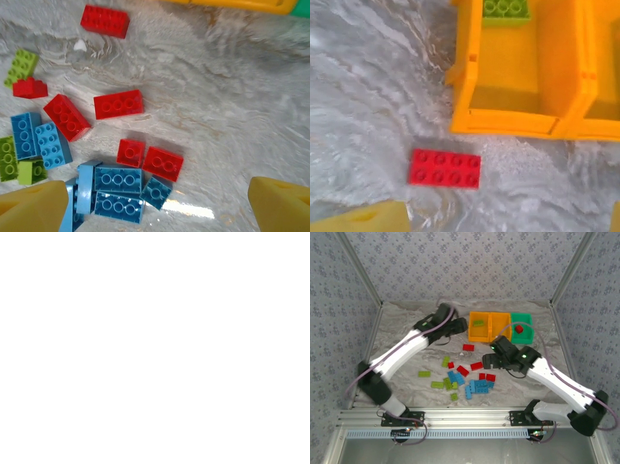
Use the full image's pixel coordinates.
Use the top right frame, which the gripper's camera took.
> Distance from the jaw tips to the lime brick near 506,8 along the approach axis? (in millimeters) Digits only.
303
